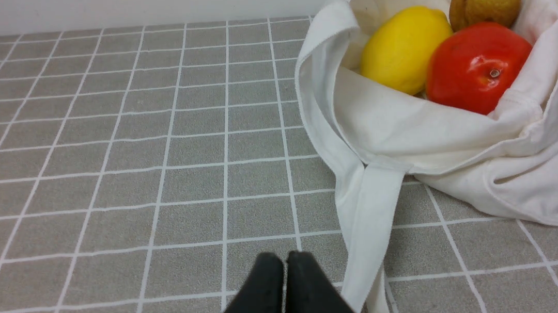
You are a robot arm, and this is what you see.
Where along the depth axis is the surface at (4, 65), counting from the camera?
1) 0.235 meters 2) 0.480 meters
-> 2
Estimate depth: the surface at (434, 230).
1) 0.569 meters 2) 0.295 meters
-> 2
Less than 0.2 meters from the camera: is that where the surface at (104, 281) is?
1) No 2) Yes
-> 1
how much behind the surface at (430, 261) is the surface at (434, 46)
1) 0.129 meters 2) 0.084 meters
-> 2
how far is the surface at (104, 281) from the surface at (430, 261) in real life
1) 1.602 meters 2) 0.793 meters 3) 0.392 meters 4) 0.194 meters
-> 4
Along the viewing direction, how far away is the surface at (70, 246)?
1) 0.633 meters 2) 0.297 meters
-> 2
From where this photo was taken, how far away is the surface at (150, 298)?
1) 0.493 meters 2) 0.266 meters 3) 0.143 meters
-> 2
